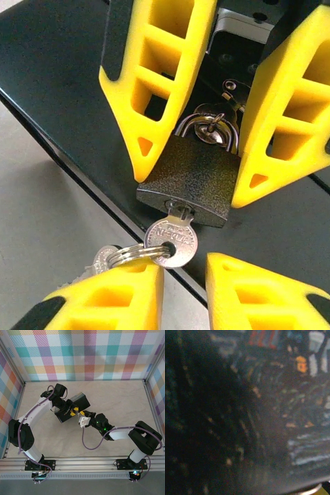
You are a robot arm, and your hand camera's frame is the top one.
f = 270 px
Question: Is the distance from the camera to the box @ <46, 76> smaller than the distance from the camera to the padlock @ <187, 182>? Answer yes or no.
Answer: no

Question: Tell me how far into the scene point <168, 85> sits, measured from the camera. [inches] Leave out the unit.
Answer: 3.0

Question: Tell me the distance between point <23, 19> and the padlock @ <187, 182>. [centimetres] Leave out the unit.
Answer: 11.4

